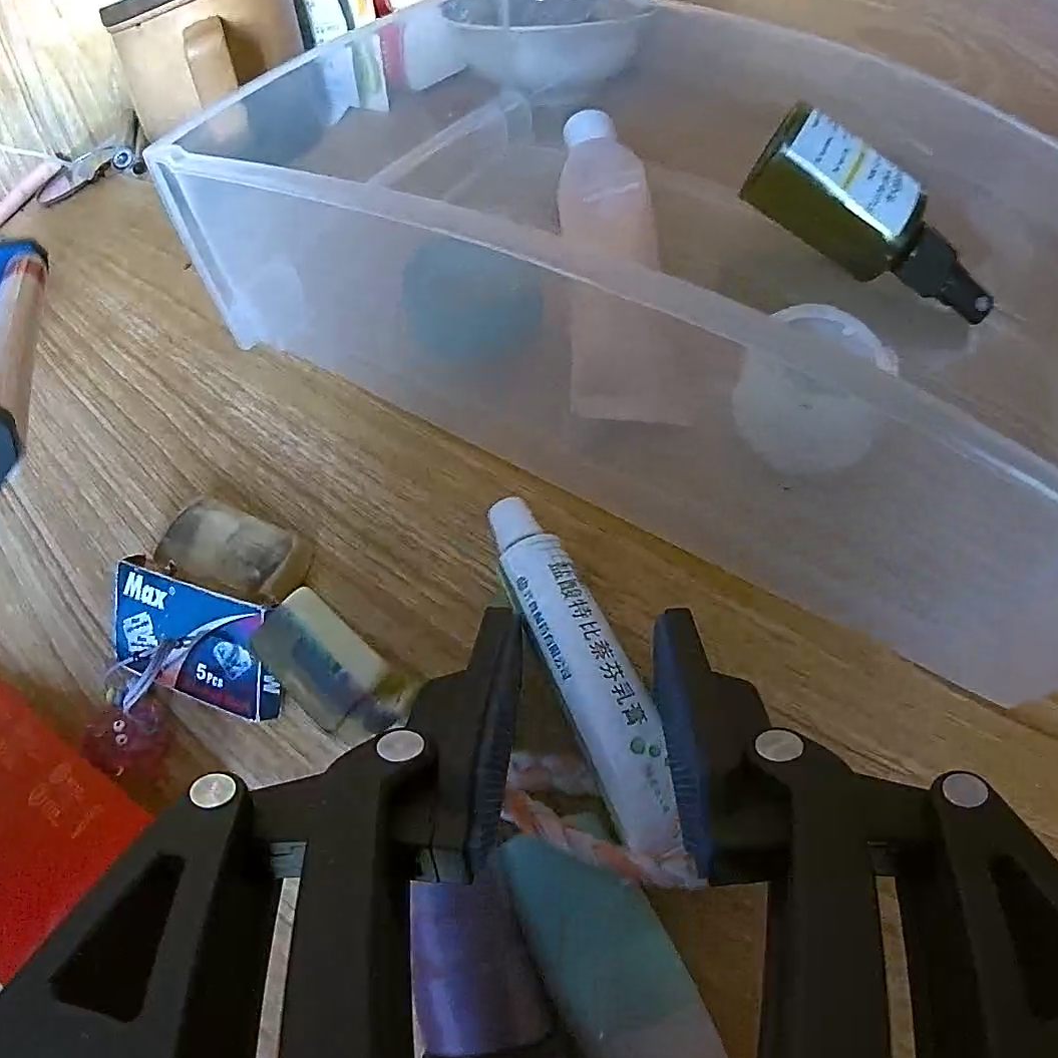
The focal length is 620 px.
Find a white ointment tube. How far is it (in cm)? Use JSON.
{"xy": [584, 615], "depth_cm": 11.8}
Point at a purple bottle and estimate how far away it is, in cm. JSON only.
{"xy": [463, 956], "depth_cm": 8.3}
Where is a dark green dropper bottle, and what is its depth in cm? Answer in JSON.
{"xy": [844, 199], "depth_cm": 16.0}
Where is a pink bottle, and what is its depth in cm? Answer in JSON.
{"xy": [609, 204], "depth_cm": 18.8}
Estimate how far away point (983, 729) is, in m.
0.115
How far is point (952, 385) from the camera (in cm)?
17.0
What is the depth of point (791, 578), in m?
0.127
